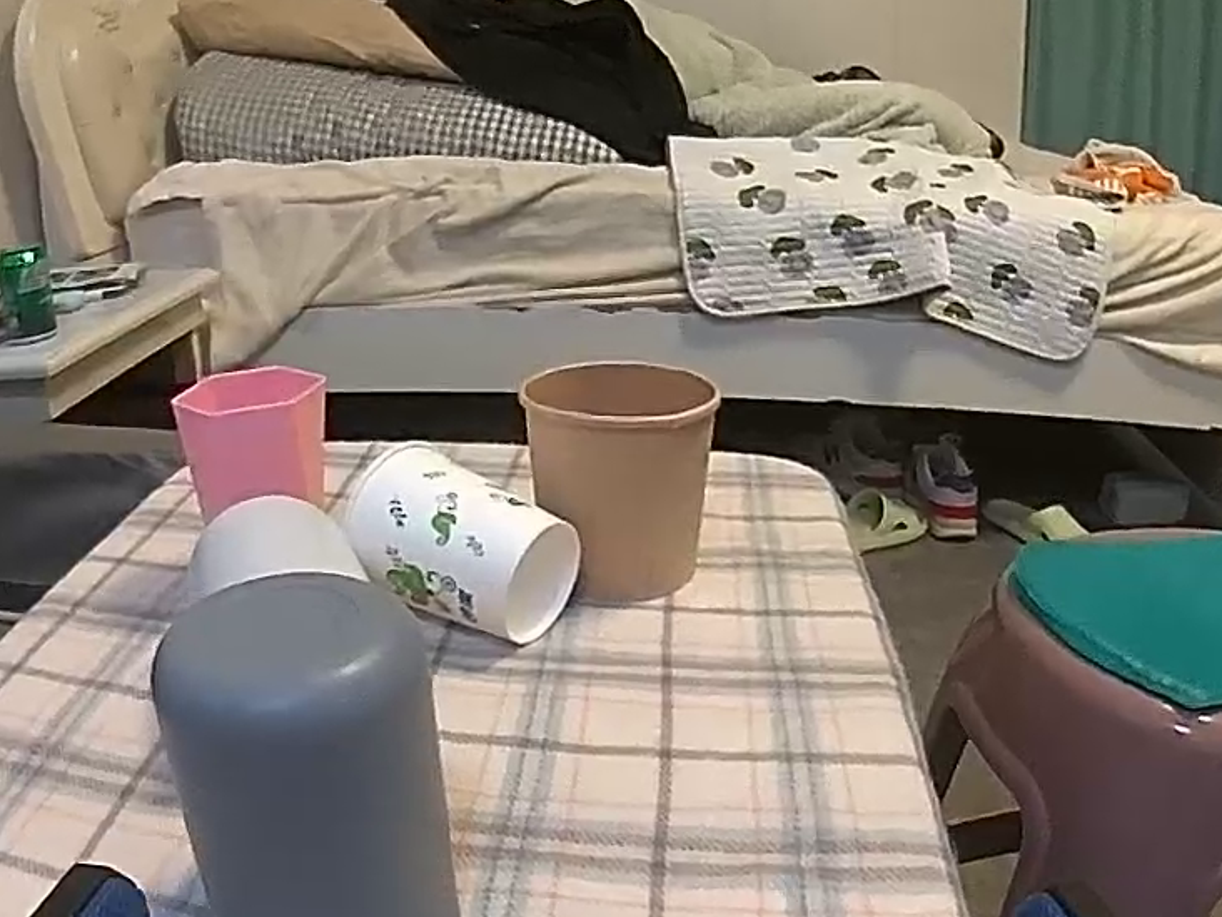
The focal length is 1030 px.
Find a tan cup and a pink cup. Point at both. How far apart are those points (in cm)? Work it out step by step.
Tan cup: pixel (620, 476), depth: about 42.5 cm
Pink cup: pixel (247, 435), depth: about 41.3 cm
Gap in the image plane: about 15.7 cm
Depth gap = 42.5 - 41.3 = 1.2 cm
Distance = sqrt(gap in the image plane^2 + depth gap^2) = sqrt(15.7^2 + 1.2^2) = 15.7 cm
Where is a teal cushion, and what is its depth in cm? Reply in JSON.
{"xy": [1221, 697], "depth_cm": 45.0}
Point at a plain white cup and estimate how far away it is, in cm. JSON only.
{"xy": [269, 547], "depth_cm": 35.1}
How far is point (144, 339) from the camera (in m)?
1.26
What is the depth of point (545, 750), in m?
0.36
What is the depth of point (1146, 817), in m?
0.46
